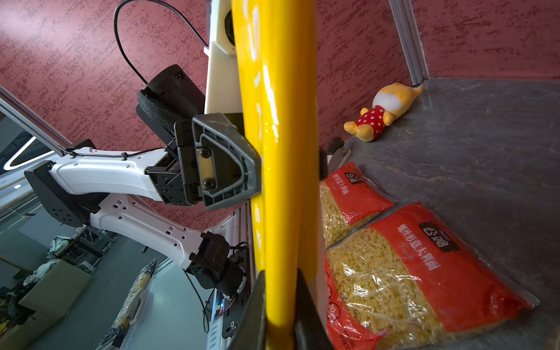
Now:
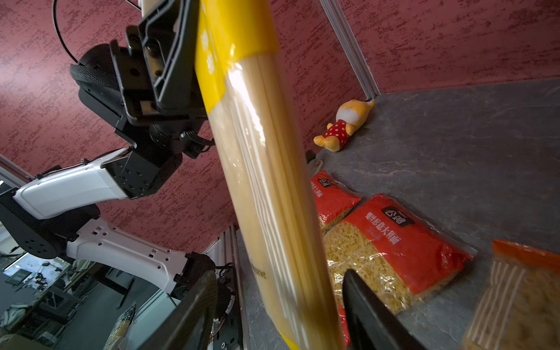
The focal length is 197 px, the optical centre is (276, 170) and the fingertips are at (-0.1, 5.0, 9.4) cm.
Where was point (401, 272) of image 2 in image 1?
[435, 305]
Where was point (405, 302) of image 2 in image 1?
[434, 336]
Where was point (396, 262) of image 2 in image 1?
[431, 292]
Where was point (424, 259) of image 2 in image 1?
[468, 297]
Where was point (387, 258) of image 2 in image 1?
[420, 284]
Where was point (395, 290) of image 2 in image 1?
[424, 321]
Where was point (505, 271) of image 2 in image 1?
out of view
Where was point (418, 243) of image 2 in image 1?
[462, 276]
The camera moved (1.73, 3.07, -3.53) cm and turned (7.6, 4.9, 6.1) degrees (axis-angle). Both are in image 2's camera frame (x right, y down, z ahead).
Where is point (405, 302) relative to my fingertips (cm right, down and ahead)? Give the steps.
Match in image 1: (434, 336)
Lens distortion: small
With the camera's turn undone = (434, 336) rotated by (-7.6, -4.9, -6.1) degrees = (443, 353)
Shift in y = 353 - 302 = 51 px
Pixels from centre = 353 - 170 = 183 px
Depth = (focal length * move down - pixels from centre * move ahead) / shift = (197 * 3.07 - 183 * (-3.53)) / 51 = (604.79 - (-645.99)) / 51 = 1250.78 / 51 = 24.5 cm
Right of the camera ~ 16.0 cm
Down from the camera ~ 15.5 cm
From the fingertips = (right, down, depth) - fingertips = (16.0, 15.5, 24.5) - (-0.1, 5.0, 9.4) = (16.1, 10.5, 15.1) cm
If I closed now, would that point be between the fingertips? no
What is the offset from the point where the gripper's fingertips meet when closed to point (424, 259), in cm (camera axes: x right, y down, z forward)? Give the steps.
Match in image 1: (468, 297)
Lens distortion: small
With the camera's turn undone = (468, 297) rotated by (-7.6, -4.9, -6.1) degrees = (466, 303)
Shift in y = 303 - 259 = 44 px
Pixels from centre = 303 - 170 = 133 px
Depth = (focal length * move down - pixels from centre * move ahead) / shift = (197 * 3.07 - 133 * (-3.53)) / 44 = (604.79 - (-469.49)) / 44 = 1074.28 / 44 = 24.4 cm
Right of the camera ~ 18.4 cm
Down from the camera ~ 10.3 cm
From the fingertips = (right, down, depth) - fingertips = (18.4, 10.3, 24.4) - (-0.1, 5.0, 9.4) = (18.5, 5.3, 15.0) cm
If I closed now, would that point be between the fingertips? no
